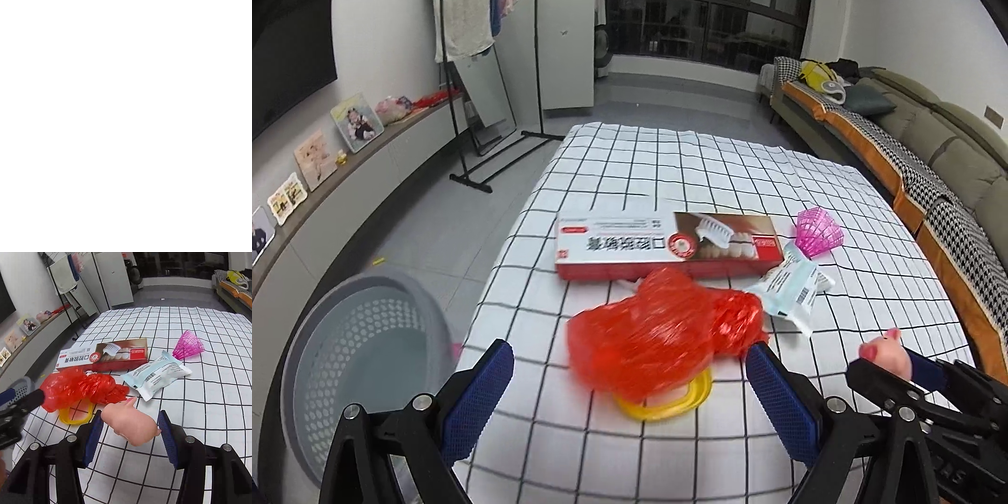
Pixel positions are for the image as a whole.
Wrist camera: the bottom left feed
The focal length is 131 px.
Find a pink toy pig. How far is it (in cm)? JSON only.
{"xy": [130, 425], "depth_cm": 9.2}
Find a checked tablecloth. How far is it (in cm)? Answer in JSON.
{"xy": [226, 409], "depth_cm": 17.6}
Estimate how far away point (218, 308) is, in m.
1.413
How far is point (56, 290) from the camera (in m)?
0.853
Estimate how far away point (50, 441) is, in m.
0.203
